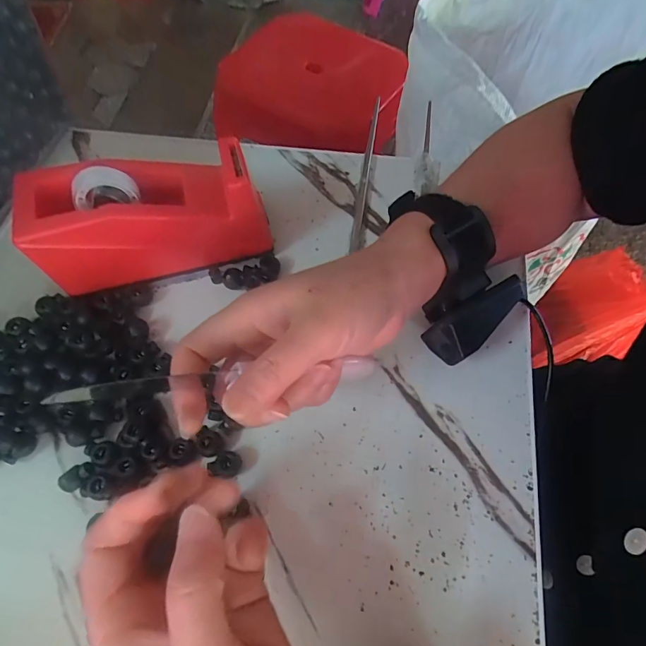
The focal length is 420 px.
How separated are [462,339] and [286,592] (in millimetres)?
174

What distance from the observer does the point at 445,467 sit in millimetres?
250

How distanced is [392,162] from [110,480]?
317 millimetres

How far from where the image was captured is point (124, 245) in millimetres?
281

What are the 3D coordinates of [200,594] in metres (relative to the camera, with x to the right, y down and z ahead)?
(-0.041, 0.093, 0.139)

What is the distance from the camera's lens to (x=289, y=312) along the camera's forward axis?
0.202 meters

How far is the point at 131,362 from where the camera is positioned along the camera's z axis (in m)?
0.281

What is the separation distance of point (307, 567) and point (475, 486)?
4.29 inches

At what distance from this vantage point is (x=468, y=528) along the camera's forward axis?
0.234 meters

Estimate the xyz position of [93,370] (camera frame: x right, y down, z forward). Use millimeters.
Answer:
(-149, 32, 279)

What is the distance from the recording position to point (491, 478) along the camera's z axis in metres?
0.246

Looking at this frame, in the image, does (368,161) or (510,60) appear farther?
(510,60)

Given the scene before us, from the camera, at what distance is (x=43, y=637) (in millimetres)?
221

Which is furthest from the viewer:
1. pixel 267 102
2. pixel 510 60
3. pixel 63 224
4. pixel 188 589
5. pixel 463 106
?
pixel 267 102

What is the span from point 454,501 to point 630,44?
64.6 cm

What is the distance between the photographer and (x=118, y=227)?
27.3cm

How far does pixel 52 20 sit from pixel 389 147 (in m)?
1.343

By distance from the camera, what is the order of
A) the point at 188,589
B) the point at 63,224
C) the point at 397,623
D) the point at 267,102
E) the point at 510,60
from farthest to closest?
the point at 267,102
the point at 510,60
the point at 63,224
the point at 397,623
the point at 188,589

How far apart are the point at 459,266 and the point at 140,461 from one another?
0.723 ft

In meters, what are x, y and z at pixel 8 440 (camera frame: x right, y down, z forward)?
(-0.184, 0.070, 0.250)

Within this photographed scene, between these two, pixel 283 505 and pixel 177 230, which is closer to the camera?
pixel 283 505

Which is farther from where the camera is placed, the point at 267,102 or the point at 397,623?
the point at 267,102

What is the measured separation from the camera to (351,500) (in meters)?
0.244
